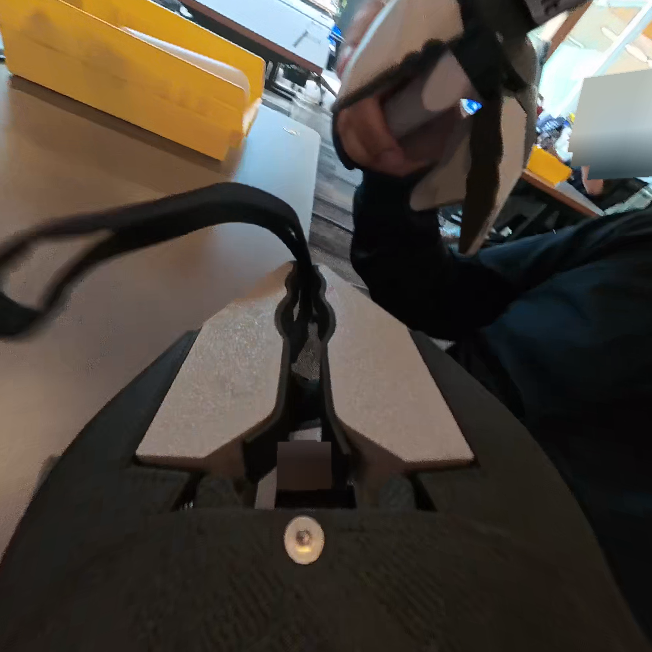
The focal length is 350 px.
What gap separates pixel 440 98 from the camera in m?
0.195

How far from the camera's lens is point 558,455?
273 mm

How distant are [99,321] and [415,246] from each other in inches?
11.29

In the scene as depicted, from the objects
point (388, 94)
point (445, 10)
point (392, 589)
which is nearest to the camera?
point (392, 589)

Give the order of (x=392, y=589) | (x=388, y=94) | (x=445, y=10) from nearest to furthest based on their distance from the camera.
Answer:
(x=392, y=589), (x=445, y=10), (x=388, y=94)

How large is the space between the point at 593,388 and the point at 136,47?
0.552 meters

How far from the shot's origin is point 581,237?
0.374m

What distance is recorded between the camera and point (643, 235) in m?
0.340

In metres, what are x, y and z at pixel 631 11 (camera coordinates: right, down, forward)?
(3.423, -3.560, 3.823)

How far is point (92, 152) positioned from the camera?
1.150ft

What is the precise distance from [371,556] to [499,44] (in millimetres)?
230

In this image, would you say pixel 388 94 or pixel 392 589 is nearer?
pixel 392 589

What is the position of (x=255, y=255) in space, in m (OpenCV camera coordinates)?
(-0.078, -0.078, 0.364)

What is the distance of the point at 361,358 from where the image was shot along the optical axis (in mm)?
88

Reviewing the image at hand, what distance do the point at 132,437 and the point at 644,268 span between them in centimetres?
41.3

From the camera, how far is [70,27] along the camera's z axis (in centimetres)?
33.4

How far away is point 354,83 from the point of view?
0.121 meters

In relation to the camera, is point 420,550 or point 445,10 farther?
point 445,10

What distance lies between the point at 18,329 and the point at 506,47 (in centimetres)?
26.5

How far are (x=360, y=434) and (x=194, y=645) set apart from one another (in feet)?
0.128

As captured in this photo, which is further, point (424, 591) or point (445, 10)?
point (445, 10)

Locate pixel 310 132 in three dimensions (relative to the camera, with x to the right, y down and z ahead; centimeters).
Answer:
(-3.6, -42.0, 71.4)

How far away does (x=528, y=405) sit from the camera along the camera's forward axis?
0.300 metres
